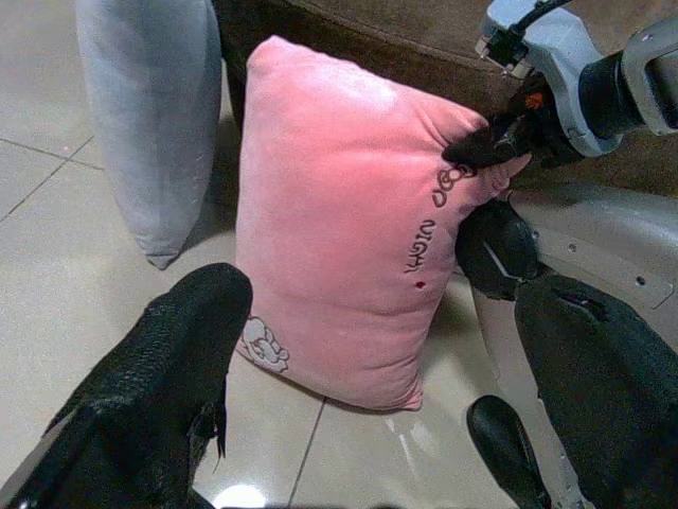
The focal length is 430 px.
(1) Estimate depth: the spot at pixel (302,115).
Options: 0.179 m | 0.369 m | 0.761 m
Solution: 0.369 m
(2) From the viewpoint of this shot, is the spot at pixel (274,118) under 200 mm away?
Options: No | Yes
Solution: No
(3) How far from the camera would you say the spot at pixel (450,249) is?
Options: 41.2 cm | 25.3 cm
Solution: 41.2 cm
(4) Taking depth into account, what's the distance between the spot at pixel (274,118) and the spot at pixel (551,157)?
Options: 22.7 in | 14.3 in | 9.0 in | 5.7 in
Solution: 9.0 in
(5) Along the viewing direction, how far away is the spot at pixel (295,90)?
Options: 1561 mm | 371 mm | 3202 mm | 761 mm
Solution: 371 mm
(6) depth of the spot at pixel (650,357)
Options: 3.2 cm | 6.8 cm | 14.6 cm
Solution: 6.8 cm
